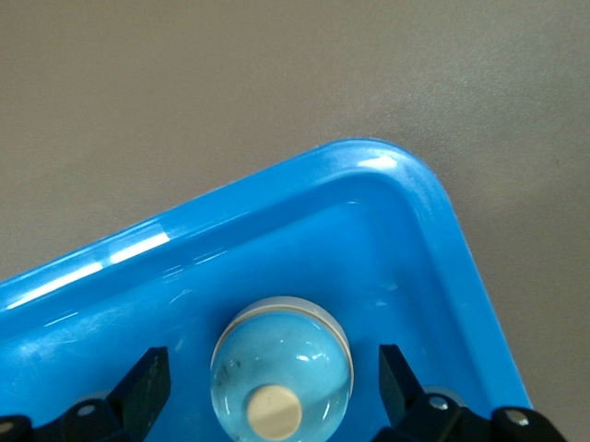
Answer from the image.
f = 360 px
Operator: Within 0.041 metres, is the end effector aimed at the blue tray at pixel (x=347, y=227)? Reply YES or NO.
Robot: NO
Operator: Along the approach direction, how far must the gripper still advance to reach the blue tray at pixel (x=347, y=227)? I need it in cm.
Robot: Roughly 0.9 centimetres ahead of the tips.
